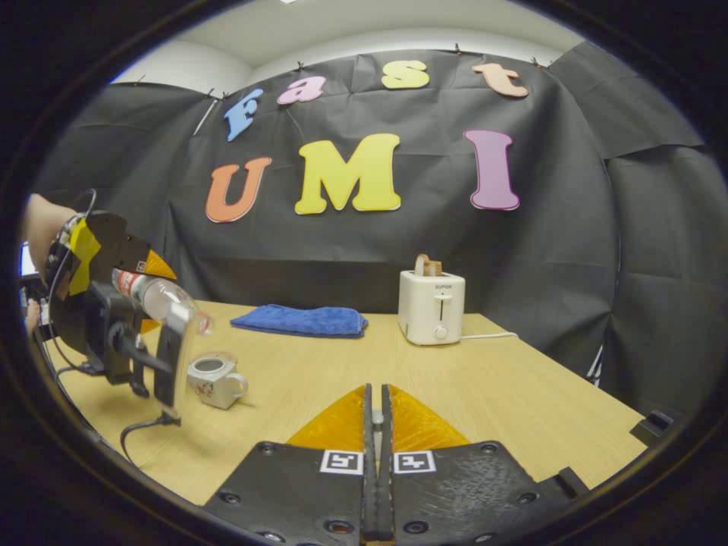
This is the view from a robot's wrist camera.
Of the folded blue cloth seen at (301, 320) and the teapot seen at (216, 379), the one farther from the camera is the folded blue cloth.
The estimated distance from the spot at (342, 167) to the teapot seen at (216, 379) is 77 cm.
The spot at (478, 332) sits 56 cm from the camera.
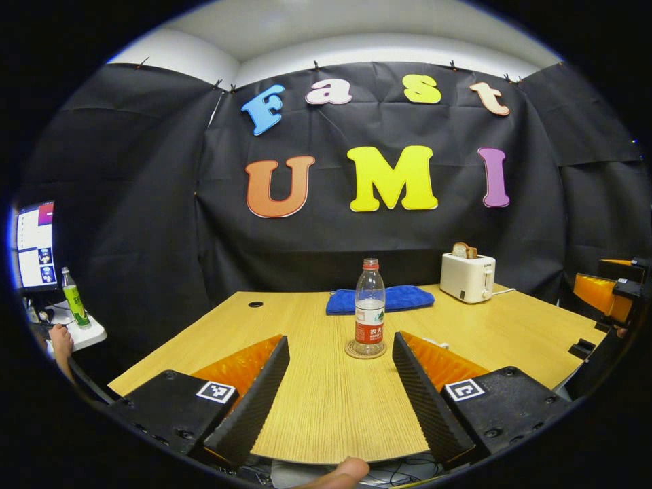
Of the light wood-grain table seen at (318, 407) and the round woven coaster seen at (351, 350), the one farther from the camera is the round woven coaster.
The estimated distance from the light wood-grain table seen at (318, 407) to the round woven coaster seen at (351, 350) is 18 cm.
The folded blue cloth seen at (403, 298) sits 61 cm from the camera.
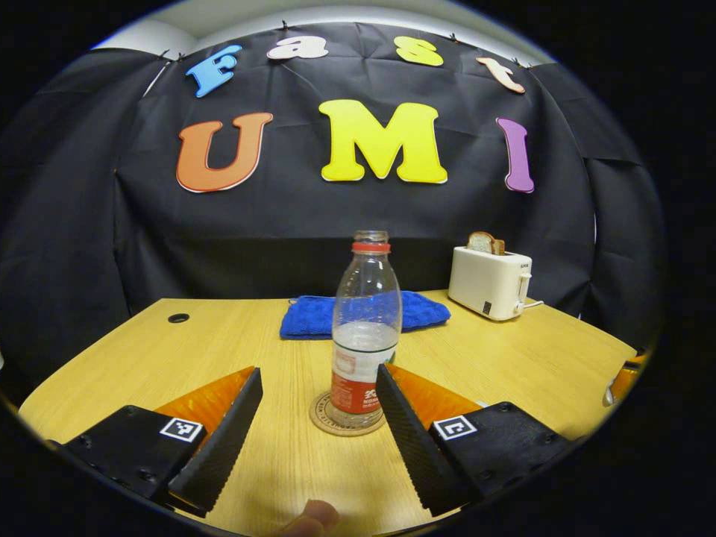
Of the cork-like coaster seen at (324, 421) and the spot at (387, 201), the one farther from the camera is the spot at (387, 201).
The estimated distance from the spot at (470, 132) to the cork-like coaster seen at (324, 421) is 84 cm.
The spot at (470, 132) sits 57 cm from the camera.
